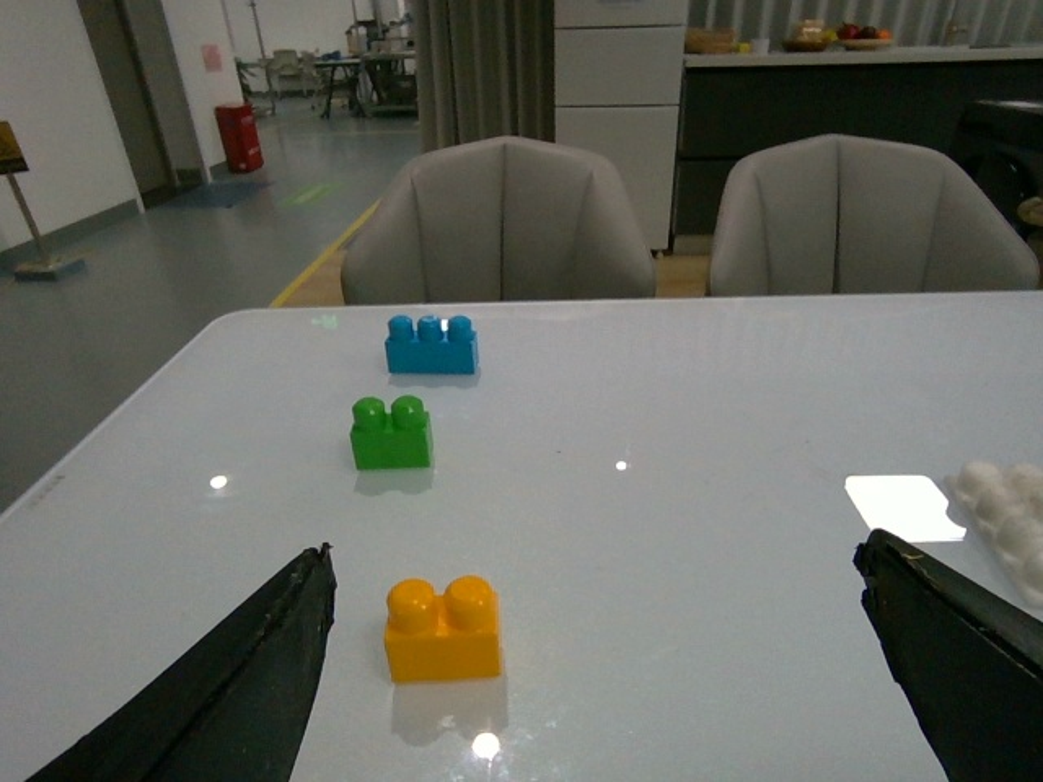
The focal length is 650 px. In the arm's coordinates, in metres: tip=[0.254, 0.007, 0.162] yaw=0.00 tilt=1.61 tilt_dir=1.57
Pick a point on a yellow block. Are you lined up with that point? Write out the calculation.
Yellow block: pixel (444, 628)
Spot straight below the gripper: below the picture
Error right in the picture ≈ -0.047 m
Error up in the picture ≈ 0.178 m
Picture right, in the arm's axes = (cos(yaw), sin(yaw)) = (cos(0.00), sin(0.00)) = (1.000, 0.000)
Picture up, in the arm's axes = (-sin(yaw), cos(yaw)) = (0.000, 1.000)
Move = error right × picture right + error up × picture up = -0.047 × (1.000, 0.000) + 0.178 × (0.000, 1.000) = (-0.047, 0.178) m
Goal = tip + move = (0.254, 0.007) + (-0.047, 0.178) = (0.207, 0.185) m
Distance to move = √((-0.047)² + 0.178²) = 0.184 m
Lined up (within 0.02 m)? 0.184 ≥ 0.02, so no
